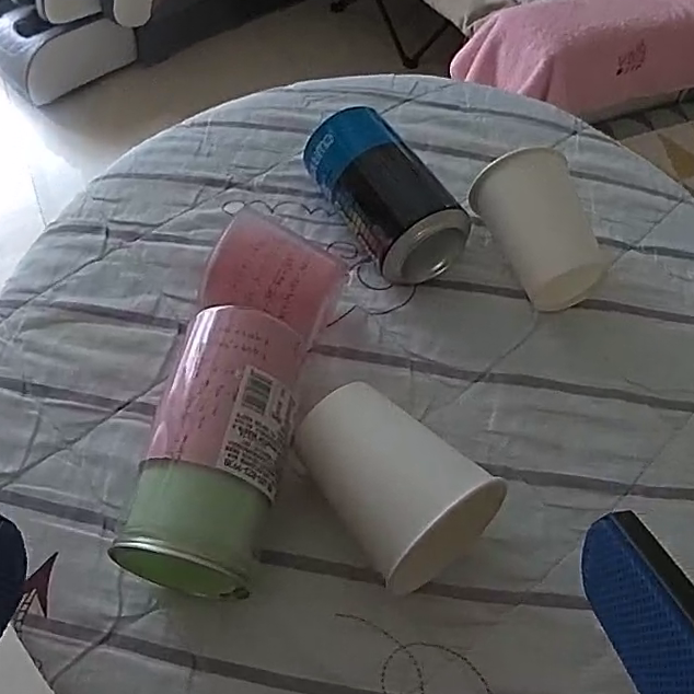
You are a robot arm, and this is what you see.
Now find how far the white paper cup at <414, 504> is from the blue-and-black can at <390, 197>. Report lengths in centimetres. Roughly 19.4 centimetres.
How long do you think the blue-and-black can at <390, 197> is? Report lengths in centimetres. Roughly 12.5 centimetres.
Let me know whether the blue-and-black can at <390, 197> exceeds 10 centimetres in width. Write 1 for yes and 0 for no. 0
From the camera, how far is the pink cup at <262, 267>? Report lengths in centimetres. Roughly 36.6 centimetres.
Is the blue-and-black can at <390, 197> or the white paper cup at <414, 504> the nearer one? The white paper cup.
